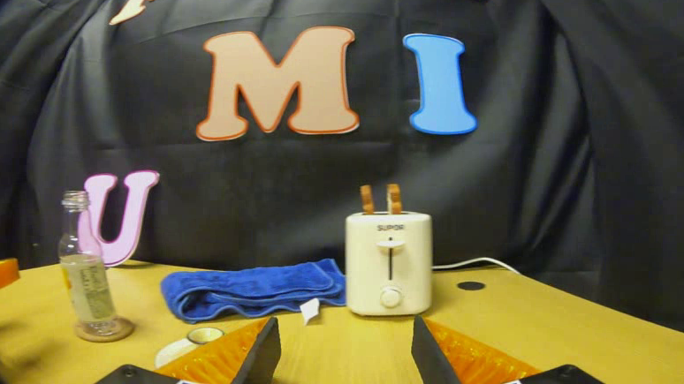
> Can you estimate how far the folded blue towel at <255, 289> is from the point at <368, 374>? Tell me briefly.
0.288 m or so.
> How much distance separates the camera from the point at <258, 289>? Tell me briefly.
Roughly 0.467 m.
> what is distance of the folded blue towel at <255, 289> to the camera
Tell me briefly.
Roughly 0.465 m from the viewpoint.
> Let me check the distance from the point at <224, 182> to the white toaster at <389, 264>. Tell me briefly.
It's about 0.474 m.
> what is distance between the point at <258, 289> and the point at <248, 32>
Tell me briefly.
That's roughly 0.698 m.
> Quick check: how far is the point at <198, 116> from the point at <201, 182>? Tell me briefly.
Roughly 0.196 m in a straight line.
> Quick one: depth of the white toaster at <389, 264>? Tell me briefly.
I'd estimate 0.403 m.
